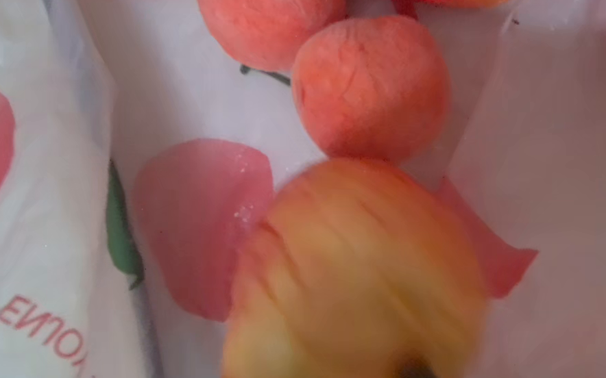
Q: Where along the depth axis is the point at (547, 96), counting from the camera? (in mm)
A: 122
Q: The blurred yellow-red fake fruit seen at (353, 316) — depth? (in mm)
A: 85
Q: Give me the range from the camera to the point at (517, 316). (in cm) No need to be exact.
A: 12
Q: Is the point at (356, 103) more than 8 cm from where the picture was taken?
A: yes
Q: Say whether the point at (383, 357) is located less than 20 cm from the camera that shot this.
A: yes
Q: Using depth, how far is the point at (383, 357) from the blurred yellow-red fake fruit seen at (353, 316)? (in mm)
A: 9
